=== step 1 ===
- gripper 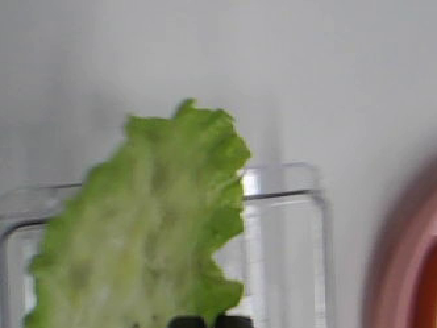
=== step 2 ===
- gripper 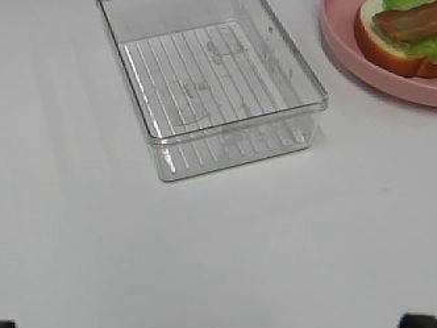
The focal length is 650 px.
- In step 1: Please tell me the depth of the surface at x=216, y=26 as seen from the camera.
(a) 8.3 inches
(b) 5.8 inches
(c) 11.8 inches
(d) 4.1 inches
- (c) 11.8 inches
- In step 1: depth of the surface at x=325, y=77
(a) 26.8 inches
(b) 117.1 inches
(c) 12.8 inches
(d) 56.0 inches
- (c) 12.8 inches
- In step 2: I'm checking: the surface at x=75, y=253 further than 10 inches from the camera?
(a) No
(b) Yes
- (b) Yes
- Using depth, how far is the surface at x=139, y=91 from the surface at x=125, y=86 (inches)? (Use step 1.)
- 0.3 inches.
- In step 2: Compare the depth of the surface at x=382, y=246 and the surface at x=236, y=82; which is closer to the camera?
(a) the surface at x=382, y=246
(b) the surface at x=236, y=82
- (a) the surface at x=382, y=246
